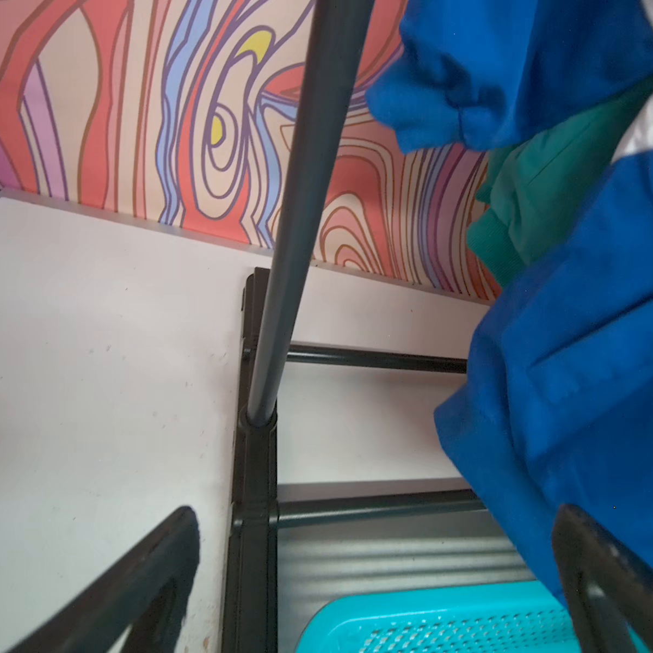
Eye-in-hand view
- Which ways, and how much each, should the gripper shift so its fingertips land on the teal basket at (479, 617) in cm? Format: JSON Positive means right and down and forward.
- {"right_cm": 7.0, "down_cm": 18.9, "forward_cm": 7.2}
